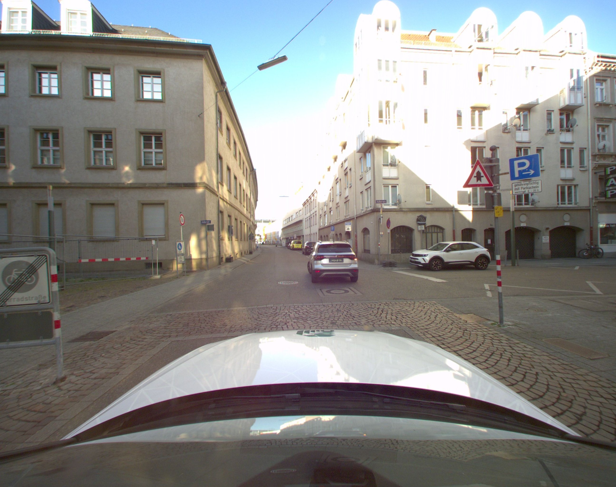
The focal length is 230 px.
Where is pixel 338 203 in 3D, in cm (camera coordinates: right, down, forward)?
(279, -401, 2449)

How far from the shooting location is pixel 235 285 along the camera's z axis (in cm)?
855

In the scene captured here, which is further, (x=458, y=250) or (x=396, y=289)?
(x=458, y=250)

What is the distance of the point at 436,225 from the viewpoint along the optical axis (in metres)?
15.9

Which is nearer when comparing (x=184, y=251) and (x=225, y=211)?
(x=184, y=251)

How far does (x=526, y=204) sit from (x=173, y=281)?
79.6 feet

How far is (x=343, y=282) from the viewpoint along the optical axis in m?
8.28

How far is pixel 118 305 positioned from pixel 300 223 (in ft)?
162

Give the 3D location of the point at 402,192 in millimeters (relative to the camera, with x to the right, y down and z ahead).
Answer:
(6076, -3308, 15469)

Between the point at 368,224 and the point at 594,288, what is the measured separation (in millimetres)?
10594

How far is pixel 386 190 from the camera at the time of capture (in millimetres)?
15475

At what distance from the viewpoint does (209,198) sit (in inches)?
582

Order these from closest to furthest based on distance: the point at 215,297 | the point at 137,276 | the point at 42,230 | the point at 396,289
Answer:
the point at 215,297 < the point at 396,289 < the point at 137,276 < the point at 42,230

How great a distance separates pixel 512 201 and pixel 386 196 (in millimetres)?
9063

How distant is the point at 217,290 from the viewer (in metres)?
7.90

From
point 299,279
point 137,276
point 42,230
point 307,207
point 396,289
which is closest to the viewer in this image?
point 396,289

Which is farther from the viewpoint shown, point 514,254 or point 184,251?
point 514,254

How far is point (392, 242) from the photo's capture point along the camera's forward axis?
52.2 ft

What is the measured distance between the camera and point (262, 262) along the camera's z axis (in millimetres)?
18523

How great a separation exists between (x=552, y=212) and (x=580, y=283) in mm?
12173

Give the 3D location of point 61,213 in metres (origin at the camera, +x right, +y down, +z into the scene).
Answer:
(-14.66, -1.66, 13.46)

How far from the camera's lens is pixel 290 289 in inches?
292

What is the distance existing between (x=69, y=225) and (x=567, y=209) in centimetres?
3269
